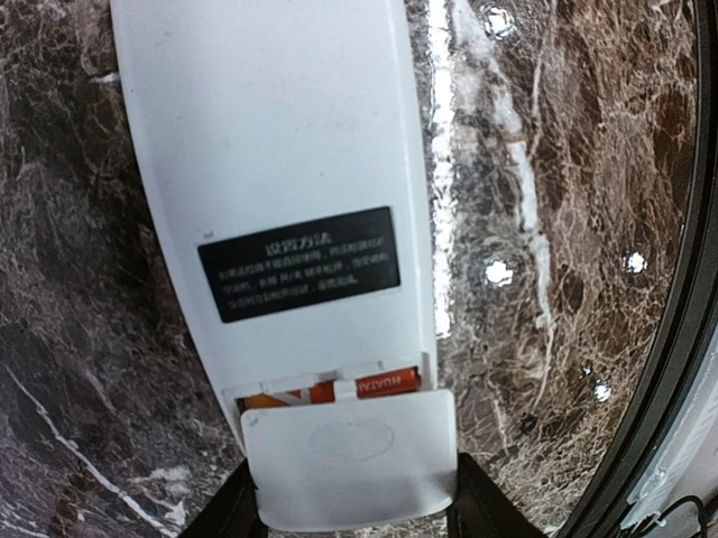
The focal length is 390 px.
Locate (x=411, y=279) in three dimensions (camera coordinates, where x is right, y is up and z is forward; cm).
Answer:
(1.2, -0.2, 7.6)

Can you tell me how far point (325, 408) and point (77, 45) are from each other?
0.102 m

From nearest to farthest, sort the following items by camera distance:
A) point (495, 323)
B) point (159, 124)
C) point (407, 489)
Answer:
point (159, 124), point (407, 489), point (495, 323)

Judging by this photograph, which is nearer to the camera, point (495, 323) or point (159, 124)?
point (159, 124)

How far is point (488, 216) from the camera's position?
0.305ft

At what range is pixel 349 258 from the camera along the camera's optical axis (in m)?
0.073

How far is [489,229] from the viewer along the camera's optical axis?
0.310 feet

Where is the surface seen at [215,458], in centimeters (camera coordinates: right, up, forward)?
(-4.5, -6.3, 11.3)

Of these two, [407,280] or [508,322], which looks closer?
[407,280]

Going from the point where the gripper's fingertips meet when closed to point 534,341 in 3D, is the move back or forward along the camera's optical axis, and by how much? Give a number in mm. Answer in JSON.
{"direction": "forward", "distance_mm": 19}

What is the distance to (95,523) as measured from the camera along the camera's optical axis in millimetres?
124

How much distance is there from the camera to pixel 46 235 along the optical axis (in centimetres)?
7.8

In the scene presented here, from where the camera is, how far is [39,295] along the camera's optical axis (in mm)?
83

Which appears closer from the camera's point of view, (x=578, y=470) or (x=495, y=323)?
(x=495, y=323)

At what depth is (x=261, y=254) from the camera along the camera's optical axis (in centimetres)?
7.0

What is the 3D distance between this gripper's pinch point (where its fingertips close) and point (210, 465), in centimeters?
5.6

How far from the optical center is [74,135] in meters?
0.071

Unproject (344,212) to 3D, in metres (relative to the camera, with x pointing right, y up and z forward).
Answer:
(-0.001, 0.011, 0.069)

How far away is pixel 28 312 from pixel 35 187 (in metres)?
0.038

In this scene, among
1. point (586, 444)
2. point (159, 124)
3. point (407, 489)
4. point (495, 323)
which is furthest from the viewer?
point (586, 444)

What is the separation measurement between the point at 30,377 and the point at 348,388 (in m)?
0.104

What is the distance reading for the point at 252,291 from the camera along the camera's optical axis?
0.073 metres

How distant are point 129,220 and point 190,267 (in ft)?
0.088

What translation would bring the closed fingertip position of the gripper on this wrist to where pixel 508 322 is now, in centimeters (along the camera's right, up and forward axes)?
(4.5, 3.9, 1.4)

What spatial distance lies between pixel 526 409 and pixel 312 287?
0.326ft

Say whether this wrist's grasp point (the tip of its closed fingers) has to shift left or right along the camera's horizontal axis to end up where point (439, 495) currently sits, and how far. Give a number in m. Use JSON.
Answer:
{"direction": "right", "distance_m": 0.019}

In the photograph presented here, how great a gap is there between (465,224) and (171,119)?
0.232 feet
